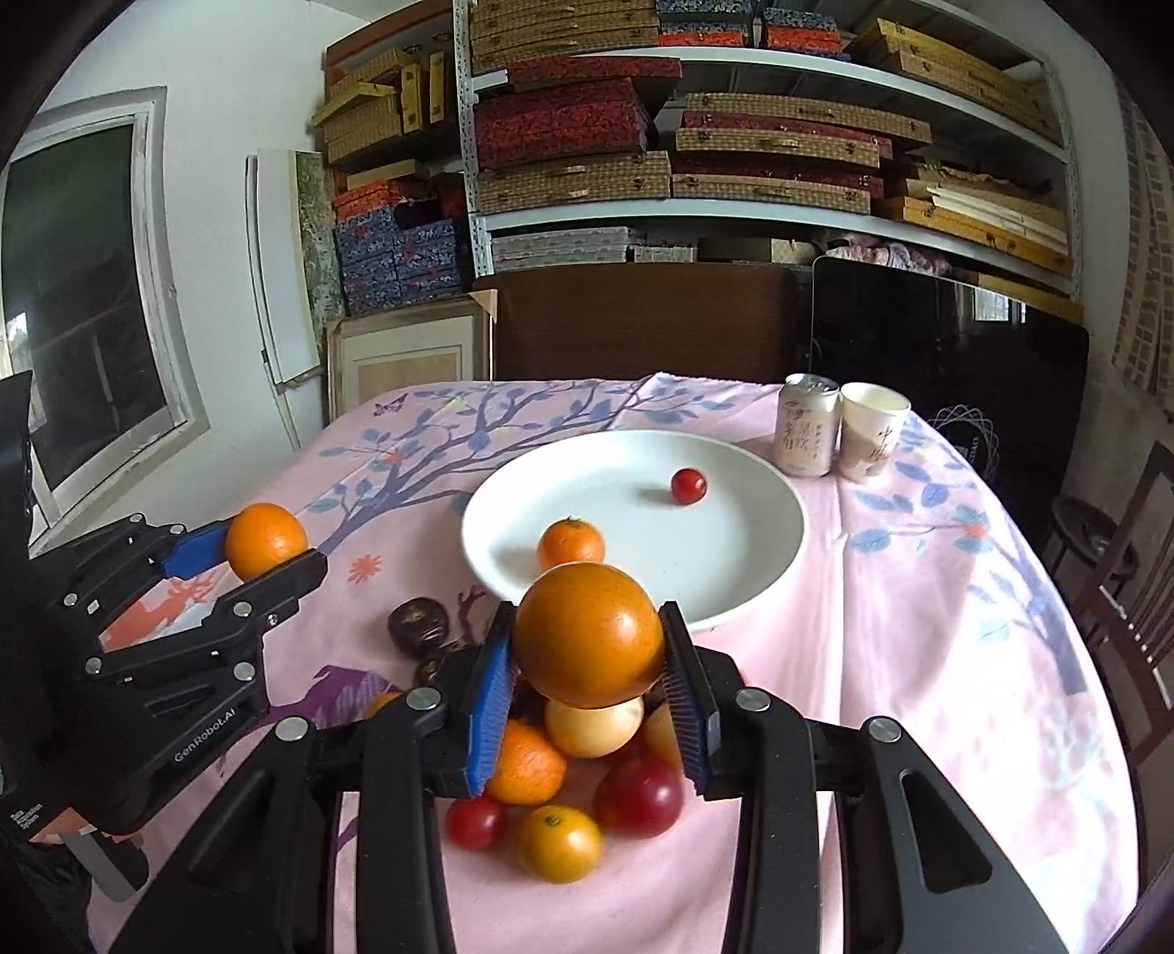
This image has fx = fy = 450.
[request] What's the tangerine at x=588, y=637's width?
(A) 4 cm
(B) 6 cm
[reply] (A) 4 cm
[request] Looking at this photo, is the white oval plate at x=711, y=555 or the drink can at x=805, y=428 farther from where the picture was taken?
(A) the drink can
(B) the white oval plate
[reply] (A) the drink can
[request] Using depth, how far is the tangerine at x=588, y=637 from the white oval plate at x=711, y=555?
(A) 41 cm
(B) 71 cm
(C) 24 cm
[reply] (C) 24 cm
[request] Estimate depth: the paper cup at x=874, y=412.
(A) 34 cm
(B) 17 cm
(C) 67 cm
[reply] (A) 34 cm
